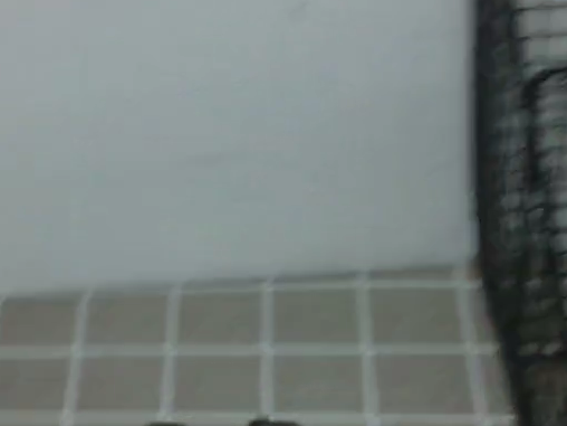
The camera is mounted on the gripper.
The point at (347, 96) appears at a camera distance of 43 centimetres.
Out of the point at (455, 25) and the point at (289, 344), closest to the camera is the point at (455, 25).
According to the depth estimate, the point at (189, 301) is 50 centimetres from the camera.
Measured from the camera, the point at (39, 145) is 44 centimetres away.
